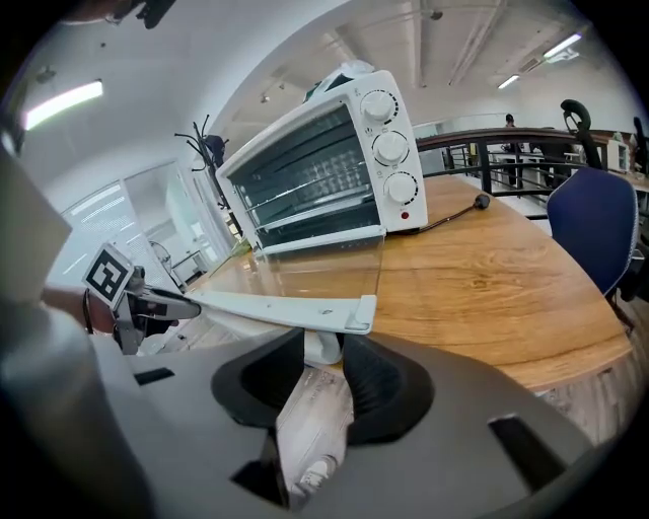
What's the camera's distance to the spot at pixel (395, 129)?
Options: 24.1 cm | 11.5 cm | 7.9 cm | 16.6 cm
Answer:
16.6 cm
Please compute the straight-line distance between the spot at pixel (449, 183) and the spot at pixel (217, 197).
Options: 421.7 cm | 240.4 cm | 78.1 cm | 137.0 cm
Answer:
137.0 cm
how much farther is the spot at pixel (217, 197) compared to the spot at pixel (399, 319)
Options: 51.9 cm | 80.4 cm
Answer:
80.4 cm
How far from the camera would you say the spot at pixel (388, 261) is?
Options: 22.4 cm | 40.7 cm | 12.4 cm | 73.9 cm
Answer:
22.4 cm
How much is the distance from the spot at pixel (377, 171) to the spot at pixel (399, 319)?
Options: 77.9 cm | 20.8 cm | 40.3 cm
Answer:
20.8 cm
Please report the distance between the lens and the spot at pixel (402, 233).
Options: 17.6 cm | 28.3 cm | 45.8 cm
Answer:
28.3 cm
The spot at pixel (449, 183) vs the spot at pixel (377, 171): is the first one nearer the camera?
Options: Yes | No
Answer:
No
